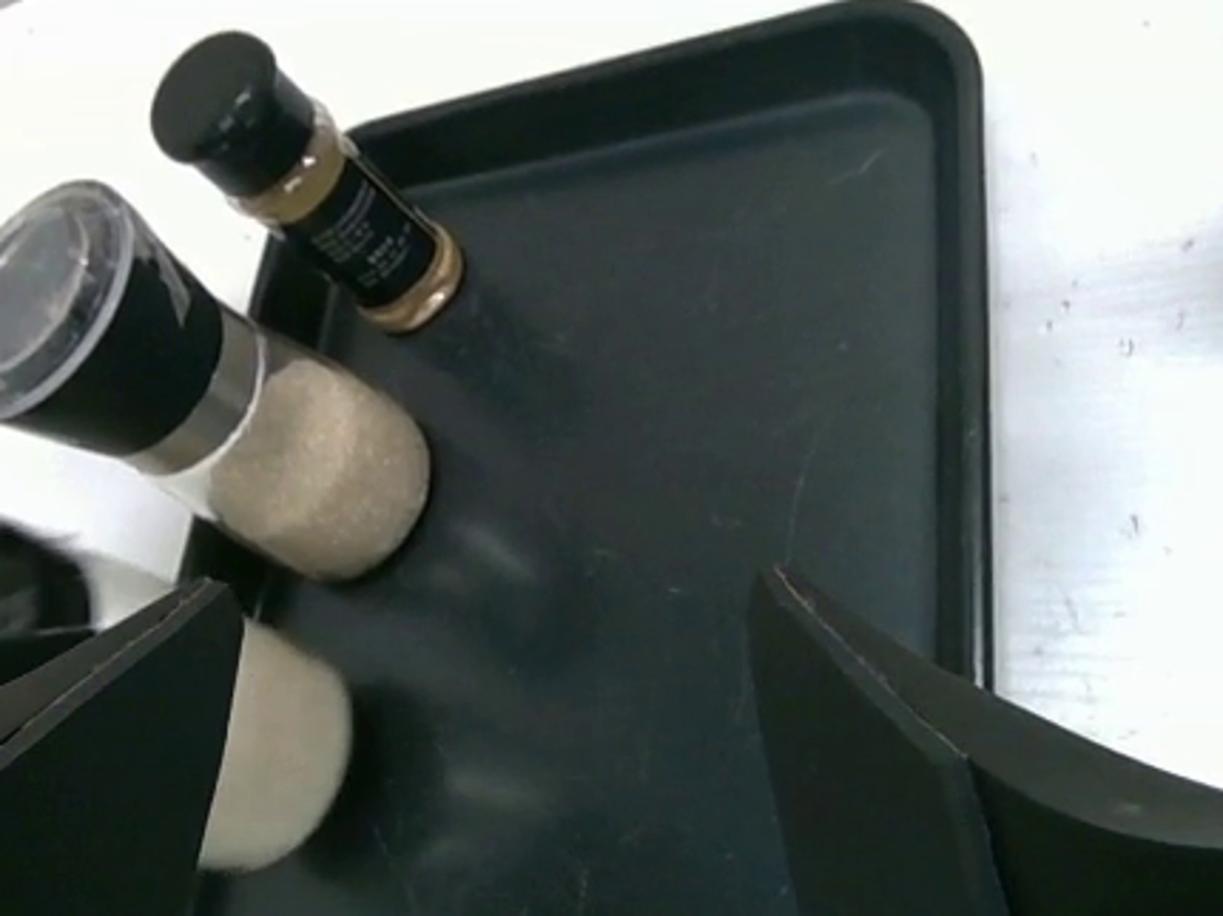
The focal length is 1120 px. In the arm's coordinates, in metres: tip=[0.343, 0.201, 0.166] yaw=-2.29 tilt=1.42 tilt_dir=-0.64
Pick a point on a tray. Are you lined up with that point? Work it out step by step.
Tray: pixel (703, 368)
Where the gripper would land if lowered vertically: (811, 808)
Gap right in the picture ≈ -0.012 m
Gap up in the picture ≈ 0.123 m
Picture right, in the arm's axes = (cos(yaw), sin(yaw)) = (cos(-2.29), sin(-2.29)) = (-0.659, -0.752)
Picture up, in the arm's axes = (-sin(yaw), cos(yaw)) = (0.752, -0.659)
Move = gap right * picture right + gap up * picture up = -0.012 * (-0.659, -0.752) + 0.123 * (0.752, -0.659) = (0.100, -0.072) m
Target = tip + move = (0.343, 0.201) + (0.100, -0.072) = (0.443, 0.129) m
Length of the move = sqrt(0.100^2 + (-0.072)^2) = 0.123 m
Lined up (within 0.02 m)? 0.123 >= 0.02, so no
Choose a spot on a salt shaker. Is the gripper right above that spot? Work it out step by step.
Salt shaker: pixel (83, 339)
Where the gripper would land if lowered vertically: (811, 808)
Gap right in the picture ≈ -0.110 m
Gap up in the picture ≈ 0.088 m
Picture right, in the arm's axes = (cos(yaw), sin(yaw)) = (cos(-2.29), sin(-2.29)) = (-0.659, -0.752)
Picture up, in the arm's axes = (-sin(yaw), cos(yaw)) = (0.752, -0.659)
Move = gap right * picture right + gap up * picture up = -0.110 * (-0.659, -0.752) + 0.088 * (0.752, -0.659) = (0.139, 0.025) m
Target = tip + move = (0.343, 0.201) + (0.139, 0.025) = (0.482, 0.226) m
Length of the move = sqrt(0.139^2 + 0.025^2) = 0.141 m
Lined up (within 0.02 m)? 0.141 >= 0.02, so no
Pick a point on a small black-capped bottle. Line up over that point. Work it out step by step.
Small black-capped bottle: pixel (228, 118)
Where the gripper would land if lowered vertically: (811, 808)
Gap right in the picture ≈ -0.100 m
Gap up in the picture ≈ 0.170 m
Picture right, in the arm's axes = (cos(yaw), sin(yaw)) = (cos(-2.29), sin(-2.29)) = (-0.659, -0.752)
Picture up, in the arm's axes = (-sin(yaw), cos(yaw)) = (0.752, -0.659)
Move = gap right * picture right + gap up * picture up = -0.100 * (-0.659, -0.752) + 0.170 * (0.752, -0.659) = (0.194, -0.037) m
Target = tip + move = (0.343, 0.201) + (0.194, -0.037) = (0.537, 0.164) m
Length of the move = sqrt(0.194^2 + (-0.037)^2) = 0.197 m
Lined up already (within 0.02 m)? 0.197 >= 0.02, so no
